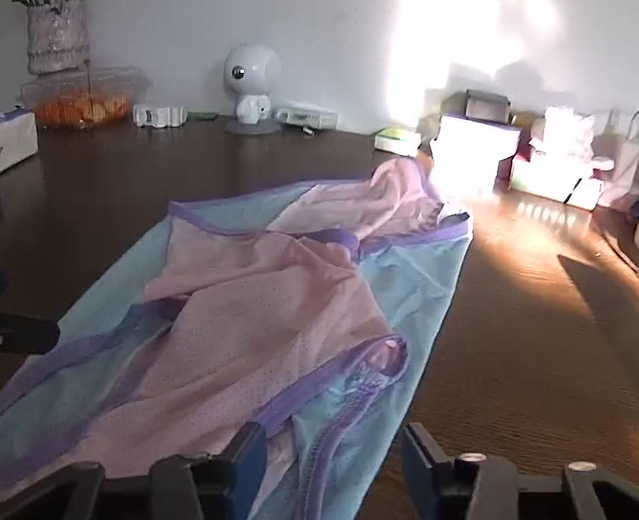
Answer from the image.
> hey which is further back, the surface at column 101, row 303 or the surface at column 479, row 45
The surface at column 479, row 45
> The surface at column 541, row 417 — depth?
0.234 m
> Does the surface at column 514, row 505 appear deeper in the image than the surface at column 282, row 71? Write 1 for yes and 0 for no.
0
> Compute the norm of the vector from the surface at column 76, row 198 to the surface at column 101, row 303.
0.230 m
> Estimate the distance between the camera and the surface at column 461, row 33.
0.597 m
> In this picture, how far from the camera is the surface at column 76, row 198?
0.478 m
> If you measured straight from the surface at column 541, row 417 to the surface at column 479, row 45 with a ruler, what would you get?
0.520 m
